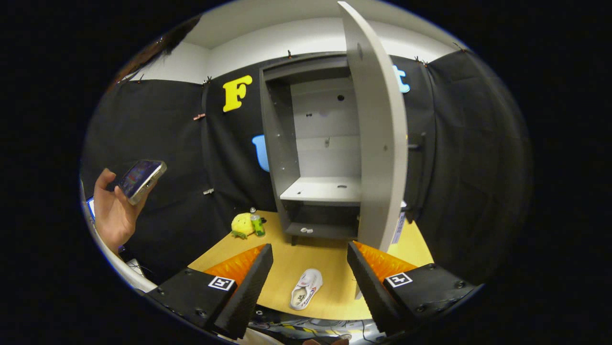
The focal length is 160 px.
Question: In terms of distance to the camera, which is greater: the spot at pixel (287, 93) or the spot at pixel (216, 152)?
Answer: The spot at pixel (216, 152).

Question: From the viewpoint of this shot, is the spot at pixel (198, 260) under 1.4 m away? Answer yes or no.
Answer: Yes.

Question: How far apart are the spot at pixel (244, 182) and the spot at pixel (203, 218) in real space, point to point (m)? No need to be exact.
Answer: 0.49 m.

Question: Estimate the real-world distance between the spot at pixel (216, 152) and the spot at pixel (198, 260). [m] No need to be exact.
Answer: 0.88 m.

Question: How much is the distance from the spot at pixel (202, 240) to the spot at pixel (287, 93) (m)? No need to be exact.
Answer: 1.31 m.

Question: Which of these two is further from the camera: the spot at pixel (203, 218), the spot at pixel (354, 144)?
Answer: The spot at pixel (203, 218).

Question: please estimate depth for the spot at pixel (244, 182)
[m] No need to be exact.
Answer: 1.07 m.

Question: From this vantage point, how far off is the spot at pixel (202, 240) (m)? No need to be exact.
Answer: 0.94 m.

